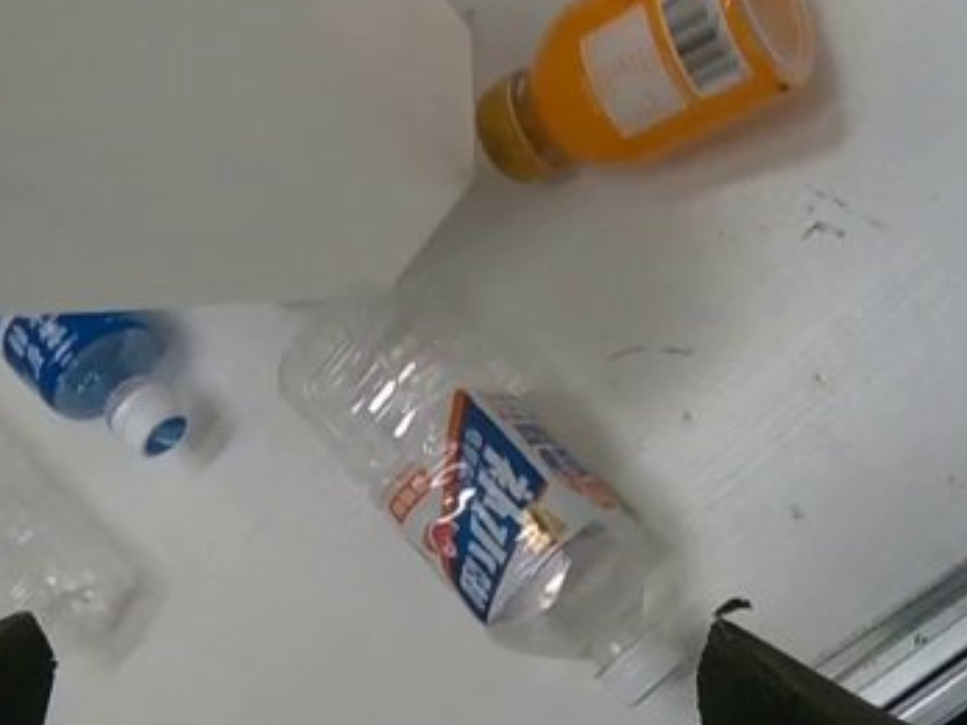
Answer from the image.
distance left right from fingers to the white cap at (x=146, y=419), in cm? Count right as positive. -12
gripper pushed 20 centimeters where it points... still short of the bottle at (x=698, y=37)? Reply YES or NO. YES.
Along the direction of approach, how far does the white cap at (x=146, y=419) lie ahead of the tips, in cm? 27
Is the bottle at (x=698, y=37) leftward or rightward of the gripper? right
